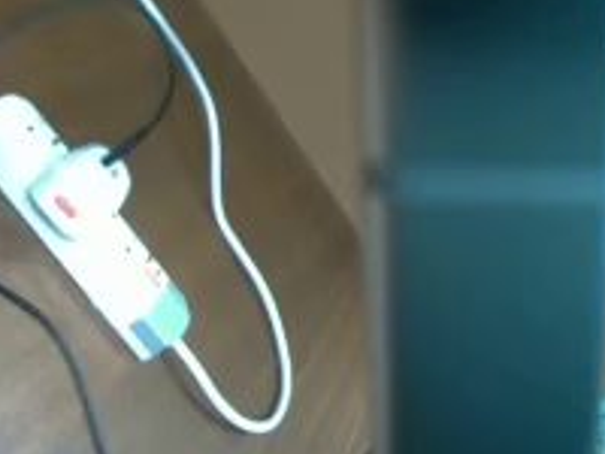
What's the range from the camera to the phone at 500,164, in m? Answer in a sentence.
In this image, the depth of the phone at 500,164 is roughly 0.05 metres.

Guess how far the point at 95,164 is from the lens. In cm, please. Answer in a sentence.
Measured from the camera, the point at 95,164 is 68 centimetres away.

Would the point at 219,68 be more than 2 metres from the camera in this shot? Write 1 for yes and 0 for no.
0

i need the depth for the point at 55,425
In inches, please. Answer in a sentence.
The range from the camera to the point at 55,425 is 25 inches.

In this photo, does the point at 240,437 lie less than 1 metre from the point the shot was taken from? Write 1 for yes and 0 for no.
1

